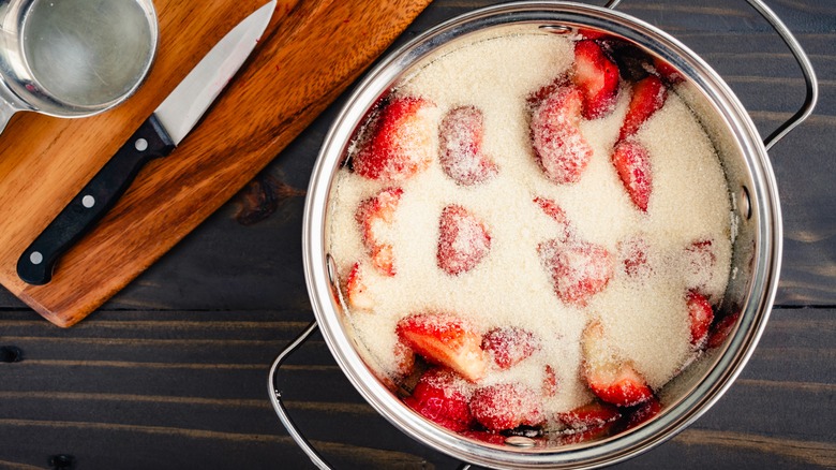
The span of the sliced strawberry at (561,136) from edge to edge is 0.02 metres.
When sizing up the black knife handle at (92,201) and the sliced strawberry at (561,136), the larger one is the black knife handle.
